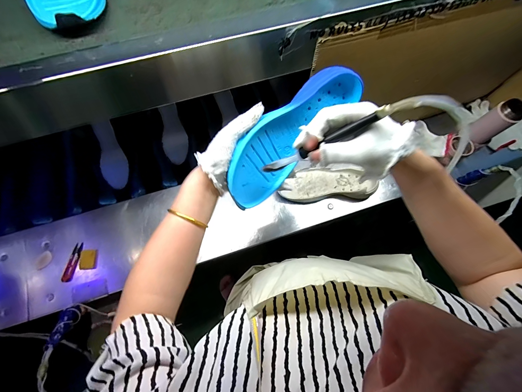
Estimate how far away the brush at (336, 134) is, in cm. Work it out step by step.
Opposite edges: (265, 171), (389, 110)
Real size across the view ≈ 16.3 cm
Apparent size = √((389 - 265)² + (171 - 110)²) = 138 px
Focal length ≈ 250 px
Distance from the camera = focal length · real size / apparent size = 250 · 16.3 / 138 = 29.5 cm
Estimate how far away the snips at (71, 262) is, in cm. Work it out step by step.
Opposite edges: (81, 243), (65, 282)
Real size across the view ≈ 11.4 cm
Apparent size = √((81 - 65)² + (282 - 243)²) = 42 px
Distance from the camera = focal length · real size / apparent size = 250 · 11.4 / 42 = 67.9 cm
